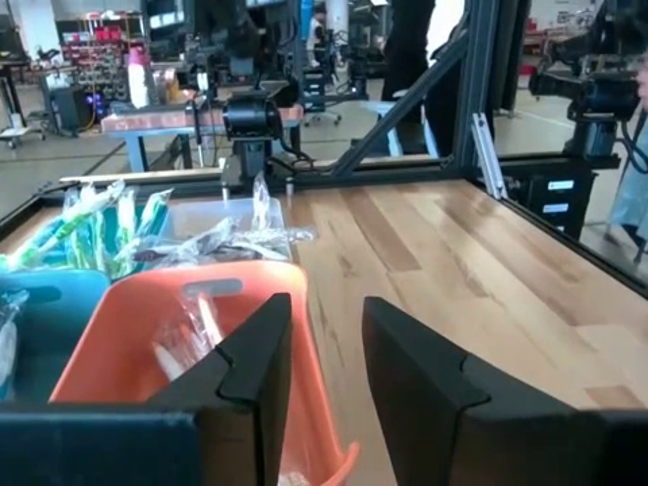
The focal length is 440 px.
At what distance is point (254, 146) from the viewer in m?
0.72

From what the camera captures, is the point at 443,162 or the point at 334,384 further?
the point at 443,162

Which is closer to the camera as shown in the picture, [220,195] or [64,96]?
[220,195]

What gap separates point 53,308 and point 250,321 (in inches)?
12.73

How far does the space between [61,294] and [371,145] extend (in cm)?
55.4

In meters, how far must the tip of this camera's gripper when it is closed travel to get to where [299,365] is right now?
0.21

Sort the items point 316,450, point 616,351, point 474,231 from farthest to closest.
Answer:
point 474,231 → point 616,351 → point 316,450

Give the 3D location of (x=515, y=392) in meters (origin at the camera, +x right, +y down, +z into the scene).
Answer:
(0.027, 0.021, 0.063)

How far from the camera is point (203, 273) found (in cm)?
33.4

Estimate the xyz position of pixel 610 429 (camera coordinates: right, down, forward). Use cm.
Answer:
(2.3, 1.5, 3.7)

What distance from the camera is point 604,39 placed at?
28.28 inches

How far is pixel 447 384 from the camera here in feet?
0.22

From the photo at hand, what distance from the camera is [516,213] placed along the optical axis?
2.083ft

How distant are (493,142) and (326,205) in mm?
303

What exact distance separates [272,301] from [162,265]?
27.4cm

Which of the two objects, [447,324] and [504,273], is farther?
[504,273]

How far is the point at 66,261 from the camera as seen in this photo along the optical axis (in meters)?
0.41

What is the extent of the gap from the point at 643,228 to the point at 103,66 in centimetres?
462.6

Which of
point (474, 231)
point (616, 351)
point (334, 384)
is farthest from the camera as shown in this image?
point (474, 231)

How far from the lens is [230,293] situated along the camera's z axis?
1.118ft

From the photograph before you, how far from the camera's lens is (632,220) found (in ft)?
8.76

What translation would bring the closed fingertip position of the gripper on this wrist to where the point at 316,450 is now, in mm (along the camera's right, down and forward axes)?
(-6, 100, 143)

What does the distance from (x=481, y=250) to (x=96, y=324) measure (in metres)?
0.42

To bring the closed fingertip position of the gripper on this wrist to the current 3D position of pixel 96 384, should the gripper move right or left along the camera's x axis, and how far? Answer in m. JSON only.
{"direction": "left", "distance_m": 0.138}

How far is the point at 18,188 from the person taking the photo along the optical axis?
331.9 cm

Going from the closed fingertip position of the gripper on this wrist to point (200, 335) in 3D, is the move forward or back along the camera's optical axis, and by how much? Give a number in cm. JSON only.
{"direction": "forward", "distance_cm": 21.6}

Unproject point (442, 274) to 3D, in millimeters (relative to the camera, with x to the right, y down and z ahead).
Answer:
(125, 34, 478)
